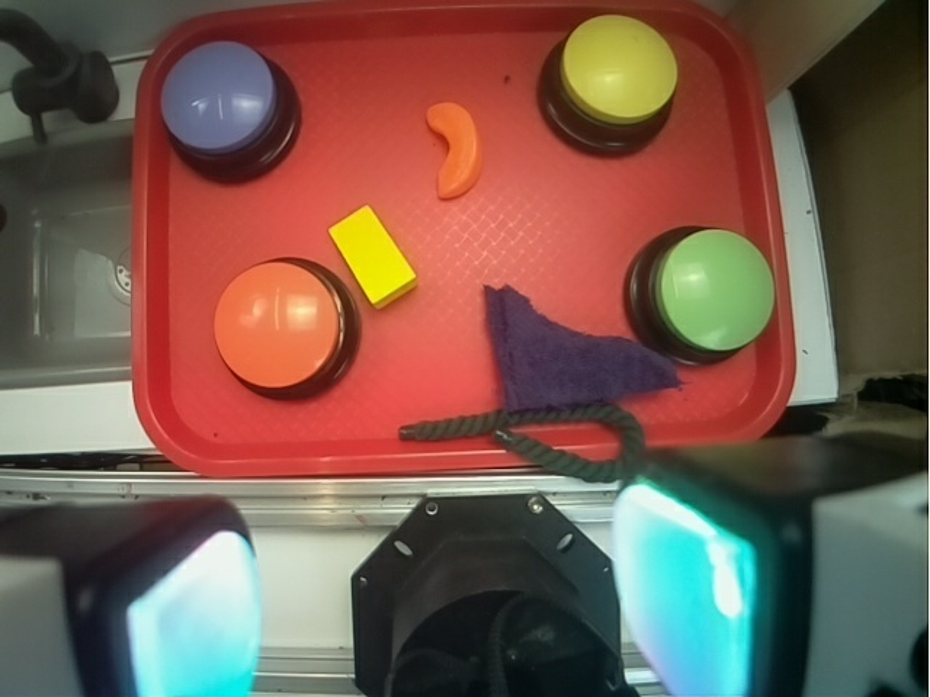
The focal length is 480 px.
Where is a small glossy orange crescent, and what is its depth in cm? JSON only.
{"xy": [457, 148], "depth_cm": 30.3}
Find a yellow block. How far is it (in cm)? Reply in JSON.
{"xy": [372, 257], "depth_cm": 29.7}
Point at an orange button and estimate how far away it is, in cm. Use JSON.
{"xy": [284, 327], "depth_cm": 28.2}
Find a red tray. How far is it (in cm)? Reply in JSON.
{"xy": [436, 289], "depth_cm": 30.6}
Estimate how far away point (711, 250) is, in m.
0.278
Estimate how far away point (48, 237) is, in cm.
32.4
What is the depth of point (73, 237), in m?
0.324
